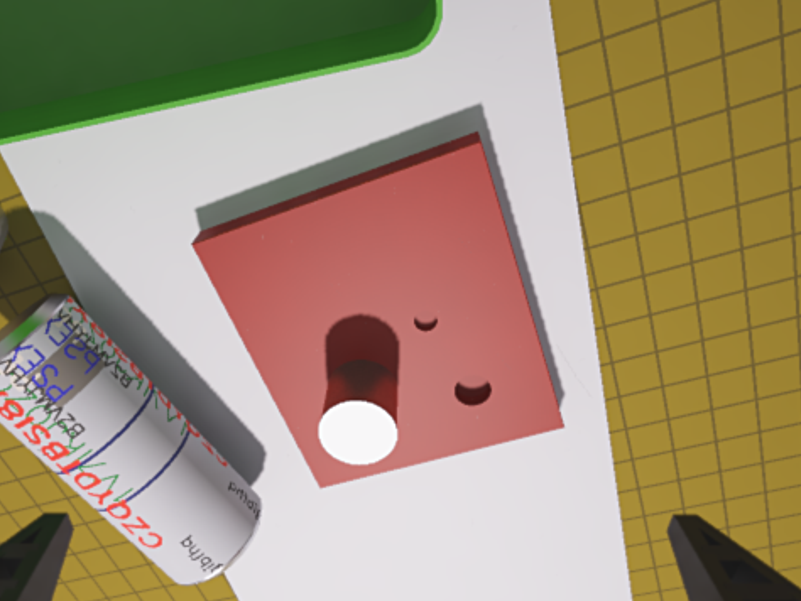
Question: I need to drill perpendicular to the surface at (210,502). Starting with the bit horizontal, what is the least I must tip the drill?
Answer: 31°.

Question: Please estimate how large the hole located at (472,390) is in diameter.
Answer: 1.5 centimetres.

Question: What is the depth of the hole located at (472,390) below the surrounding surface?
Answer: 0.7 centimetres.

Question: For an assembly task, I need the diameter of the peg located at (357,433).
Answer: 3.0 centimetres.

